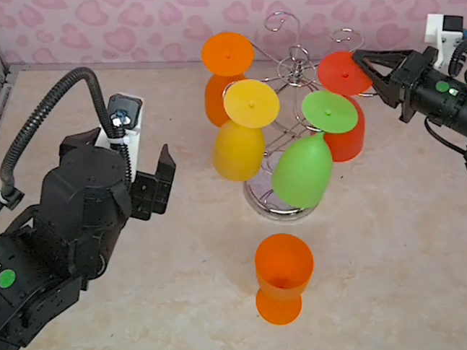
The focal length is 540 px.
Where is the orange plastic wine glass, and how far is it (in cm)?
(284, 268), 75.7 cm
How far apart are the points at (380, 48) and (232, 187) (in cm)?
49.8
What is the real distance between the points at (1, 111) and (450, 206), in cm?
94.0
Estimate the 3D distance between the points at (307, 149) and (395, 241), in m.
0.33
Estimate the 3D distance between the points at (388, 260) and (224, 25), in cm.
58.3
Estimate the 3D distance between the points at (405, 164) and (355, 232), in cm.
19.0
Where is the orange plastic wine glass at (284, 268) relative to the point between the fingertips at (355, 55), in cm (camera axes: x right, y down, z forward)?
-9.4, 29.7, 2.2
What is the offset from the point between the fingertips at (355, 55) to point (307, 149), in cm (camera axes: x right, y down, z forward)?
-6.5, 12.8, 0.9
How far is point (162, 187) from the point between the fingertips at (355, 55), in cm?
32.0
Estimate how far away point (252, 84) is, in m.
0.73
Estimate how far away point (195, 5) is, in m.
1.14
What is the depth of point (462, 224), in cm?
97.8
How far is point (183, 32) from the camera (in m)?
1.20
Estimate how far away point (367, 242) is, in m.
0.96
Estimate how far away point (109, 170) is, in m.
0.47
